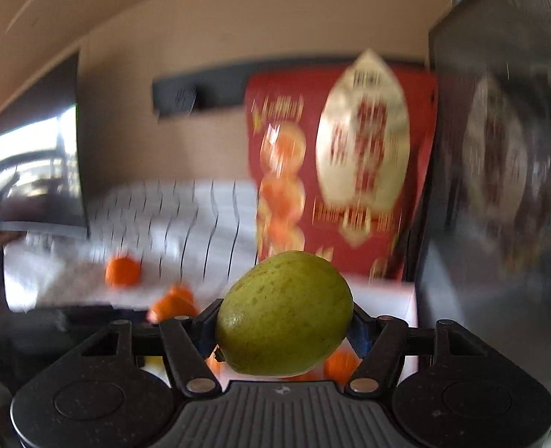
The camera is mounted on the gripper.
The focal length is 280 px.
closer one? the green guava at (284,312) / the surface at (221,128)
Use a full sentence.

In the comparison between the green guava at (284,312) and the surface at (221,128), the closer to the camera is the green guava at (284,312).

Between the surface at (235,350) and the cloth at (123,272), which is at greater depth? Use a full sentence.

Of the two, the surface at (235,350) and the cloth at (123,272), the farther is the cloth at (123,272).

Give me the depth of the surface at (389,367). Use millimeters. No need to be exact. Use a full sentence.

The photo places the surface at (389,367) at a depth of 60 millimeters.

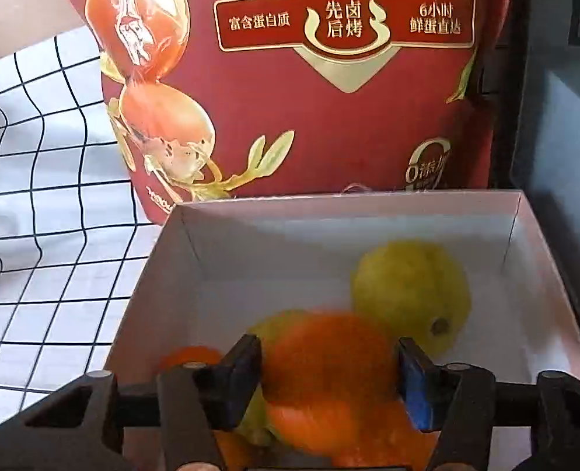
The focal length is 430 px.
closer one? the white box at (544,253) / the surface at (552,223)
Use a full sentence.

In the comparison between the white box at (544,253) and the surface at (552,223), the closer to the camera is the white box at (544,253).

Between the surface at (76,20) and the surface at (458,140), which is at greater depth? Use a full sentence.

Of the two, the surface at (76,20) and the surface at (458,140), the farther is the surface at (76,20).

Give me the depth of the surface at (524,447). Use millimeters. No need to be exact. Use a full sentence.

The photo places the surface at (524,447) at a depth of 152 millimeters.

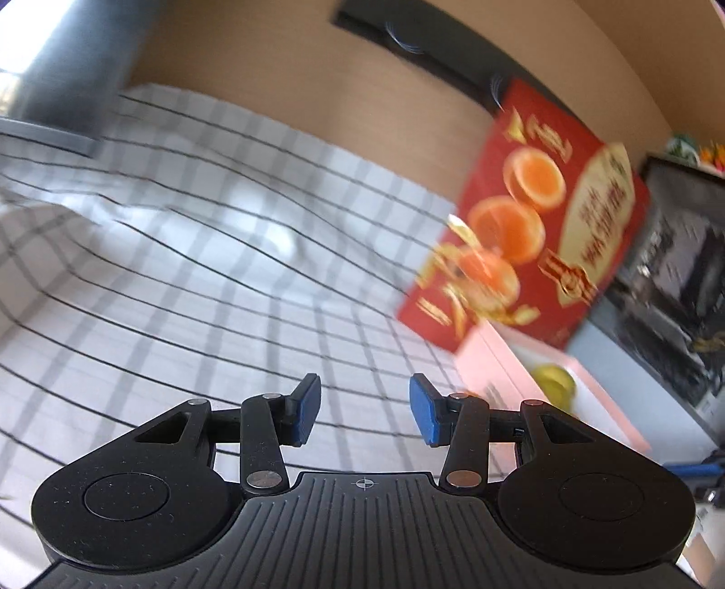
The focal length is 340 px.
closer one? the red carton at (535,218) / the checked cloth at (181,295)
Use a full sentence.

In the comparison between the red carton at (535,218) and the checked cloth at (181,295), the closer to the camera is the checked cloth.

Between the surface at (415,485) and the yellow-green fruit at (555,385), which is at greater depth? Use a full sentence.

Of the two, the surface at (415,485) and the yellow-green fruit at (555,385), the farther is the yellow-green fruit at (555,385).

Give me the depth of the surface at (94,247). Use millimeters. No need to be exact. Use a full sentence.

The photo places the surface at (94,247) at a depth of 232 millimeters.

